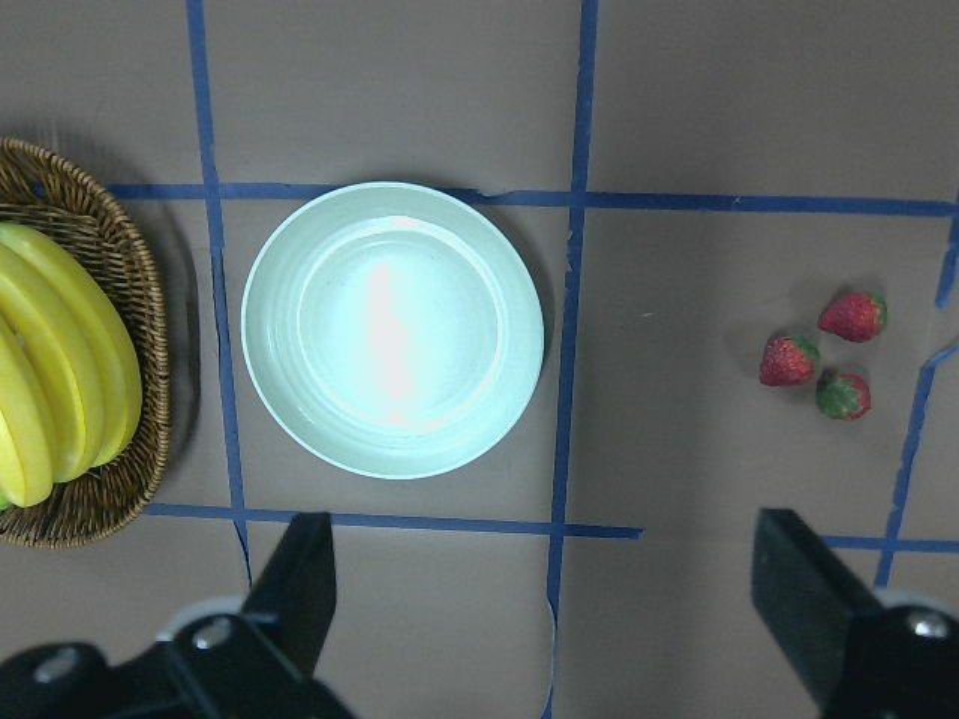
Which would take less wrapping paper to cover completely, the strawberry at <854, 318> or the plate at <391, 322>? The strawberry.
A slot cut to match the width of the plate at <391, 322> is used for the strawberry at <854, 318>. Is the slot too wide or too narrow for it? Too wide.
